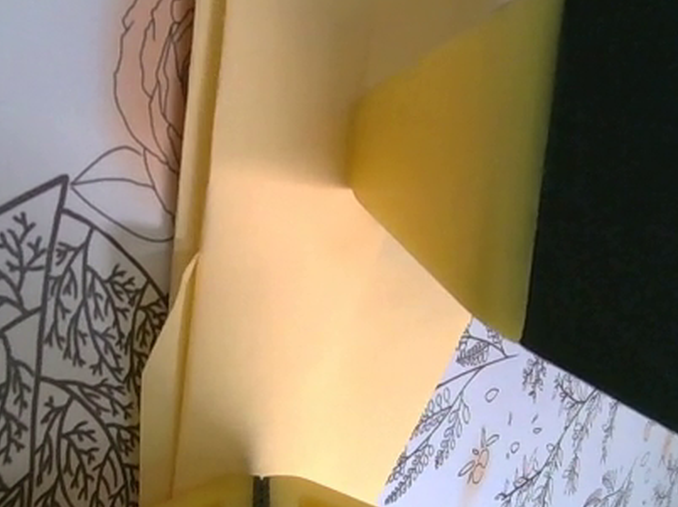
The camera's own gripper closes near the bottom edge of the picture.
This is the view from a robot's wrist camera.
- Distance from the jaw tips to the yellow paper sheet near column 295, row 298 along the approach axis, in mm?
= 16
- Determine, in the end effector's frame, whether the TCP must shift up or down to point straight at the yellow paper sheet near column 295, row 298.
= up
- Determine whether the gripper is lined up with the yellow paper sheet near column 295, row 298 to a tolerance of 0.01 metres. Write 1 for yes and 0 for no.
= 0
